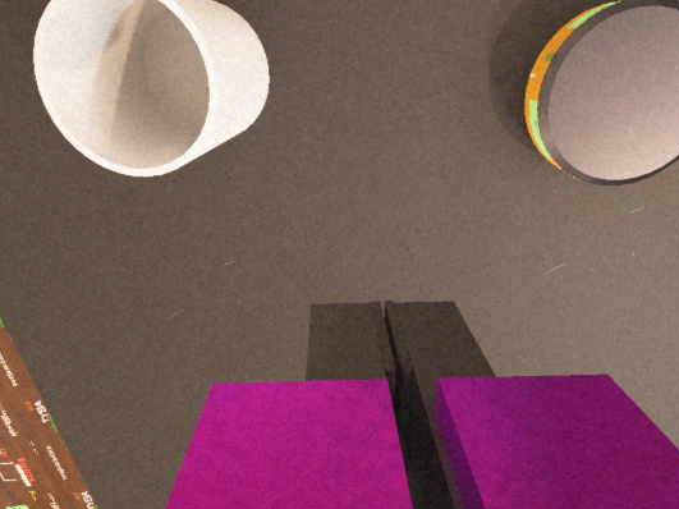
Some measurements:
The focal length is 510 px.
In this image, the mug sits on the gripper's left.
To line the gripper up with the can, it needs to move thirteen centimetres to the right.
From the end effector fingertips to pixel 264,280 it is twenty-four centimetres.
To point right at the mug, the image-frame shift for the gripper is up.
